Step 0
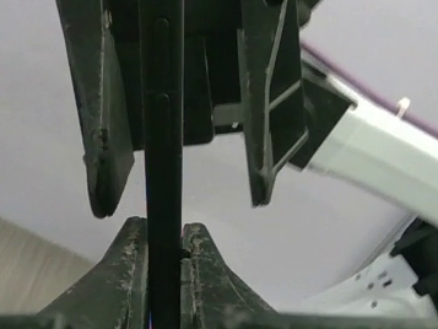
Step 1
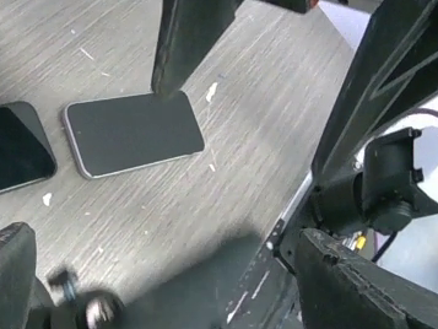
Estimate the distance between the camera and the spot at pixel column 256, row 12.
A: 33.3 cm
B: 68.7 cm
B: 68.7 cm
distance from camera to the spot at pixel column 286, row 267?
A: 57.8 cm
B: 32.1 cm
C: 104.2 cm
A: 57.8 cm
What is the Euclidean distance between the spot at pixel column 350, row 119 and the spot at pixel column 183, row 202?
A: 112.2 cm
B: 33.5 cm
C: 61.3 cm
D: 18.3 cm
B: 33.5 cm
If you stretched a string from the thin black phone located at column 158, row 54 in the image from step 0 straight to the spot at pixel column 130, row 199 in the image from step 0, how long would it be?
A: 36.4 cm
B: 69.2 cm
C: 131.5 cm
B: 69.2 cm
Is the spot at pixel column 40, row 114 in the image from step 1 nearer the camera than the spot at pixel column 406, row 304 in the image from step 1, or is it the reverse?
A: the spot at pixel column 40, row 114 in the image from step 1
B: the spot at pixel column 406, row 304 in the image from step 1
B: the spot at pixel column 406, row 304 in the image from step 1
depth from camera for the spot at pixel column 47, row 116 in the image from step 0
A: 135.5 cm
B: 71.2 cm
B: 71.2 cm
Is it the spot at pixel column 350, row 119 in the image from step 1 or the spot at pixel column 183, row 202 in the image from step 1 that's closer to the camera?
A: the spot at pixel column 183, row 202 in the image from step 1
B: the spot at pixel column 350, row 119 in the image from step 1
B: the spot at pixel column 350, row 119 in the image from step 1
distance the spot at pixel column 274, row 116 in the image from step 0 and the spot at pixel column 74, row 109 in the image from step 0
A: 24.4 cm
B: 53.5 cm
B: 53.5 cm
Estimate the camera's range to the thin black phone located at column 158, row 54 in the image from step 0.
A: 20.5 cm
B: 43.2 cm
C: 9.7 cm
C: 9.7 cm
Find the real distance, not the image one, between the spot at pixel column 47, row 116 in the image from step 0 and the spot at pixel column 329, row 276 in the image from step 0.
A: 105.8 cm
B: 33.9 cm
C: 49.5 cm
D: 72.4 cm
C: 49.5 cm
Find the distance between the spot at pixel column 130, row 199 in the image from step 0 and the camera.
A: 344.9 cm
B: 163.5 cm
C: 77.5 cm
C: 77.5 cm
